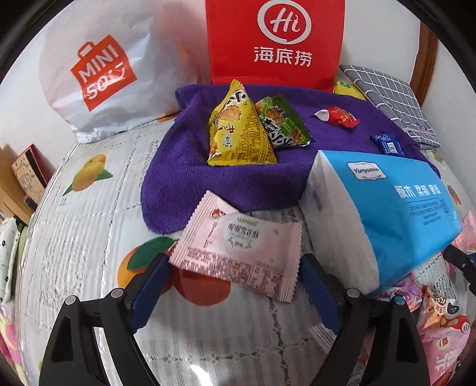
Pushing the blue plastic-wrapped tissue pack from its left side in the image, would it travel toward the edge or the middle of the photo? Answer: the edge
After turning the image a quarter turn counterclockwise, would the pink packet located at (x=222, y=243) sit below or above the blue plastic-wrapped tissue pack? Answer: below
